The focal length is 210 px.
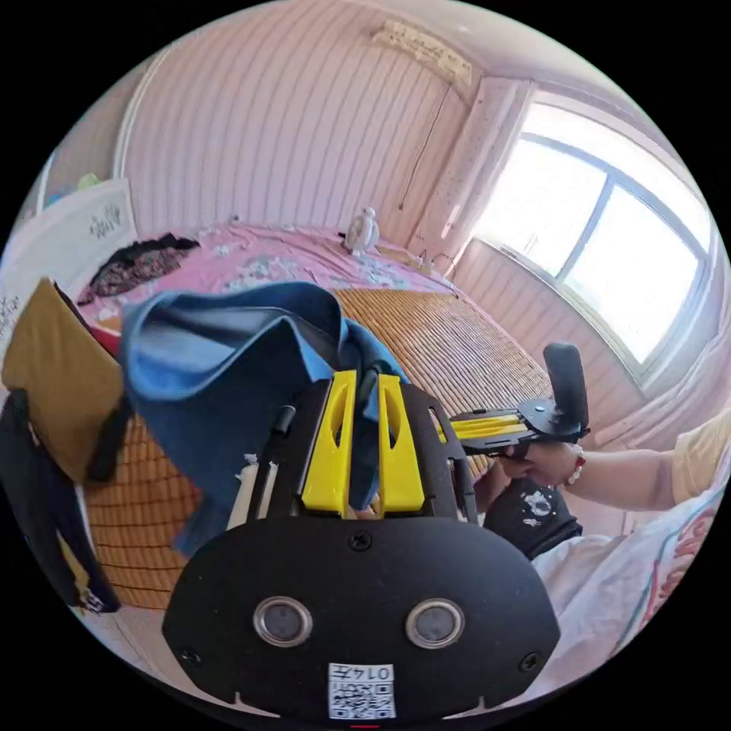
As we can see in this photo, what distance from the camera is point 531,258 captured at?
143.0 centimetres

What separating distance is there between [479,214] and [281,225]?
5.707ft

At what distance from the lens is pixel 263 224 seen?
1.434 m

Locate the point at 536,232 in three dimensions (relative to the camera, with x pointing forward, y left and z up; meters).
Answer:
(1.296, -1.503, 1.248)

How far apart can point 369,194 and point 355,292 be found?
4.946 ft

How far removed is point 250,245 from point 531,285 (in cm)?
212.3

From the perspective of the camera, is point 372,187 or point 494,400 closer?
point 494,400

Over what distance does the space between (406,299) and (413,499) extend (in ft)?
3.498

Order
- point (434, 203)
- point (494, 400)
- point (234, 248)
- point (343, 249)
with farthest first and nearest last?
point (434, 203)
point (343, 249)
point (234, 248)
point (494, 400)

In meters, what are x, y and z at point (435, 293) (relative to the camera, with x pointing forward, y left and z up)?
(1.240, -0.425, 0.493)

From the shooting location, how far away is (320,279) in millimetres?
937

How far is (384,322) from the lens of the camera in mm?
821

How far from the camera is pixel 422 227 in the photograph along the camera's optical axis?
6.467ft

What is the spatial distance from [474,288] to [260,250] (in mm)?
1858

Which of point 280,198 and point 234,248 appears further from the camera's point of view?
point 280,198

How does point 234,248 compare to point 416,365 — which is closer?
point 416,365

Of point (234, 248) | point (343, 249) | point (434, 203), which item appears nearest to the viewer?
point (234, 248)

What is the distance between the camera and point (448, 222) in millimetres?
1729

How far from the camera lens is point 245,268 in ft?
2.796

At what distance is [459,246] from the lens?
171.8cm

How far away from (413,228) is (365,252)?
109.8cm

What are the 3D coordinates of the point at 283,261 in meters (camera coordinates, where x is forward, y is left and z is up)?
(0.989, 0.440, 0.585)

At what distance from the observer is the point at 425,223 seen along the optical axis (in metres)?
1.932
